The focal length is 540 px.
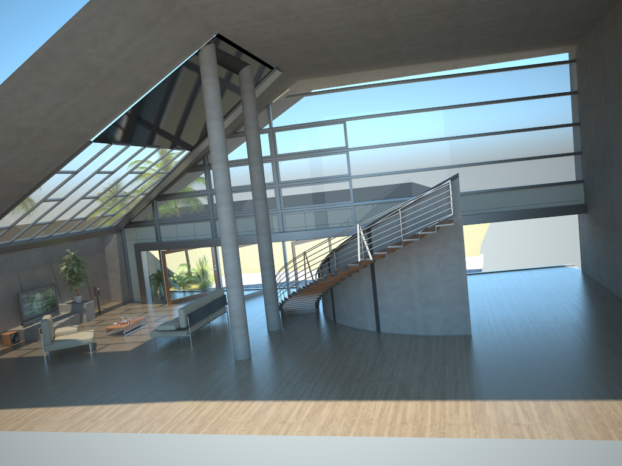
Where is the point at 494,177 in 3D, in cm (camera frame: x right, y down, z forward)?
(583, -176, 1709)

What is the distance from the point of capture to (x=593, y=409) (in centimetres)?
790

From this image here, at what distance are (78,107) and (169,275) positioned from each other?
9615mm

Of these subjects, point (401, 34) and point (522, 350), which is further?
point (401, 34)

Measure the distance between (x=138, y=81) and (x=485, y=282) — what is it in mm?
12241

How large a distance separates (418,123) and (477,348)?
27.4ft

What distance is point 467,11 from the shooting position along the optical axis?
1174cm

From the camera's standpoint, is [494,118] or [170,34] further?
[494,118]

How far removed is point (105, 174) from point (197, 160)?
4.43 meters

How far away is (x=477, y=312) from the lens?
13929 millimetres

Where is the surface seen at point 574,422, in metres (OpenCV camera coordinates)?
(3.70, 2.66, 7.58)

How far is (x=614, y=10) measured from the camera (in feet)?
41.5

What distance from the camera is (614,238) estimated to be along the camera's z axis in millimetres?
14104

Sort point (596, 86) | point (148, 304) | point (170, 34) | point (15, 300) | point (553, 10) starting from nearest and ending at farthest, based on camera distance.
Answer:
point (170, 34)
point (553, 10)
point (596, 86)
point (15, 300)
point (148, 304)

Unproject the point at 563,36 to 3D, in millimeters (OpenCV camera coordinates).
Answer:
(7069, -5504, 15088)

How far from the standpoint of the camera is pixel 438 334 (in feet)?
40.3

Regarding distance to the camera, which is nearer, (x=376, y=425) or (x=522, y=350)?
(x=376, y=425)

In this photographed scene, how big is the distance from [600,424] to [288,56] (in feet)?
35.5

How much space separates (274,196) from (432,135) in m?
5.50

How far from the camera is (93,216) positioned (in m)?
17.3

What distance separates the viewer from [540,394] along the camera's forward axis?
8588 mm

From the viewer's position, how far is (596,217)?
15633 millimetres

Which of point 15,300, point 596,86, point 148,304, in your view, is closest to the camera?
point 596,86
